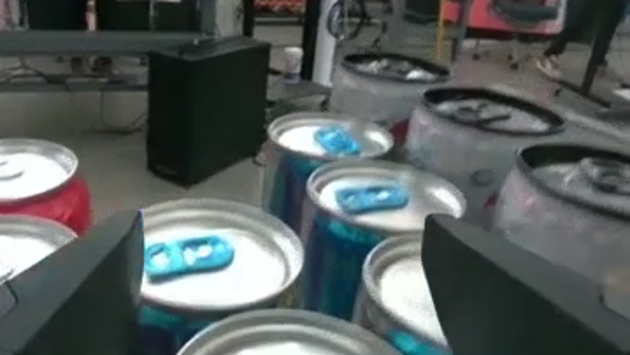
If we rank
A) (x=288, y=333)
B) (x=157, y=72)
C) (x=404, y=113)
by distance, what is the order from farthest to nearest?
(x=157, y=72)
(x=404, y=113)
(x=288, y=333)

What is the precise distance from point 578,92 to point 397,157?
4.587m

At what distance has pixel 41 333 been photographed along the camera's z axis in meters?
0.060

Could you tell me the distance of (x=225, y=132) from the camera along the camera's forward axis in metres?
2.581

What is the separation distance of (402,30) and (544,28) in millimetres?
1291

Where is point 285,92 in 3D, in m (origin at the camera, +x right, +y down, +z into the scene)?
(-0.197, -0.536, 3.560)

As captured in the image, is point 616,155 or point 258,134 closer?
point 616,155

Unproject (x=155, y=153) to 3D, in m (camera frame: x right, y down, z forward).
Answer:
(-0.709, -0.104, 2.449)

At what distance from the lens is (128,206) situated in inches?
86.91

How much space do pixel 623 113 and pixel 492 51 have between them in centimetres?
155.5

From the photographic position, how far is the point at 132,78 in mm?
2856

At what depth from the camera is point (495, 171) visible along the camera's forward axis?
0.208 m

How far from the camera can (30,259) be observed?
0.516 ft

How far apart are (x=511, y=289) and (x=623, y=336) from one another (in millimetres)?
17

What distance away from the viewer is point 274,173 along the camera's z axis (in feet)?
0.763

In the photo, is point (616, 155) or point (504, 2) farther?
point (504, 2)

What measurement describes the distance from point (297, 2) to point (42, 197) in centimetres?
541.2

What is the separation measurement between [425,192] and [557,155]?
0.043m

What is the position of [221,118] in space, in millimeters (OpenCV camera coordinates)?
(-422, -264, 2515)

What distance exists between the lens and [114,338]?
0.280 feet

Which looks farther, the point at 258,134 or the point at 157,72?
the point at 258,134

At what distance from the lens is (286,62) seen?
12.318ft

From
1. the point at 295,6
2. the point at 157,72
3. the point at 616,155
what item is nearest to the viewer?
the point at 616,155
